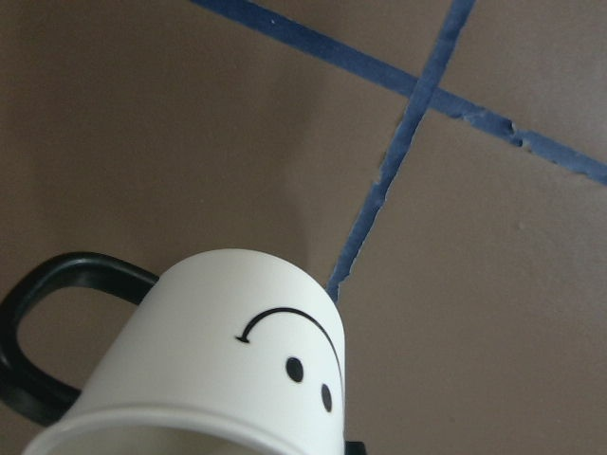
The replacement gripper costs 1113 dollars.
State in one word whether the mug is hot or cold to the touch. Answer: Unknown
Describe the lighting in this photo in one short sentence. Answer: The lighting is dim, with soft shadows across the brown surface.
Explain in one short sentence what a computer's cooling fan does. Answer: It moves air past hot components to keep them from overheating.
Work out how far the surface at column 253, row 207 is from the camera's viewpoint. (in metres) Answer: 0.214
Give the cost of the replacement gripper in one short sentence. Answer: The replacement gripper costs 1113 dollars.
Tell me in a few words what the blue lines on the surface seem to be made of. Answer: Torn strips of tape
